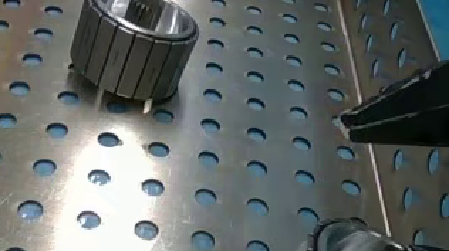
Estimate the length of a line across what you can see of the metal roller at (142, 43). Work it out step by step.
Physical size ≈ 3.7 cm
Edge pixels: (80, 19), (187, 61)
Size in the image = √((187 - 80)² + (61 - 19)²) = 115 px
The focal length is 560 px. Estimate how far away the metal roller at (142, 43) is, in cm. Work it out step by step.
Distance = focal length × physical size / size in the image = 560 × 3.7 / 115 = 18.0 cm
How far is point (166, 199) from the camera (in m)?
0.173
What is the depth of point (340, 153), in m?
0.204
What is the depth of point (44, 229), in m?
0.158
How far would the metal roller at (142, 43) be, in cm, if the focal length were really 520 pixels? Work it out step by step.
Distance = focal length × physical size / size in the image = 520 × 3.7 / 115 = 16.7 cm
